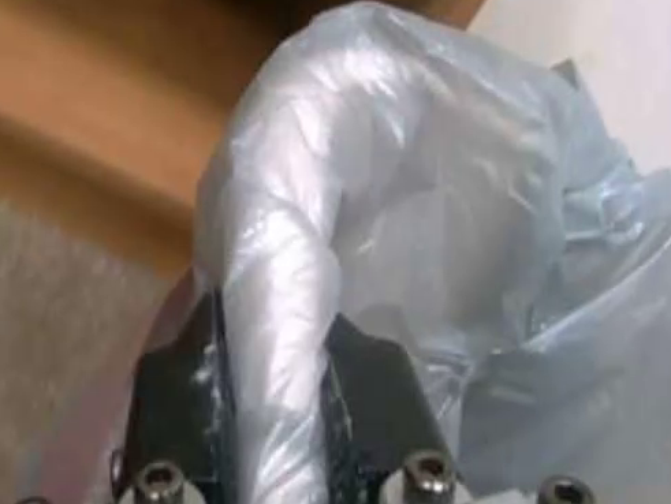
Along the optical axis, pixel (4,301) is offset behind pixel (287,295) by 26.3 cm.
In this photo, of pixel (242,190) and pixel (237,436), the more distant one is pixel (242,190).
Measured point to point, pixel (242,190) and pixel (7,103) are 30.8 cm apart.
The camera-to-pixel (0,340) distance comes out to 37.9 cm.
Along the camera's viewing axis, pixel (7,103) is 38.4 cm out.
